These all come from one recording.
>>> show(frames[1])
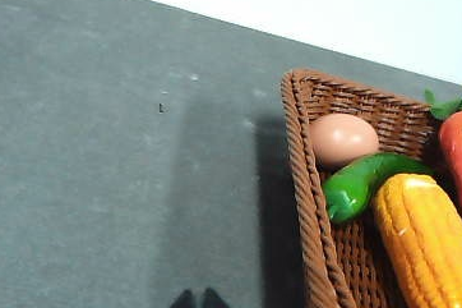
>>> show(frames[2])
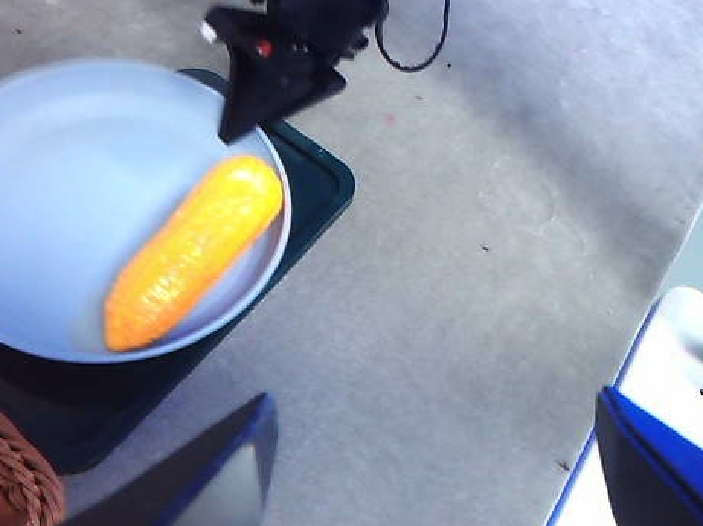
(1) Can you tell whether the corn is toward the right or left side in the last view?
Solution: Left.
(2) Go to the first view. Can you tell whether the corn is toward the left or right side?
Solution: Right.
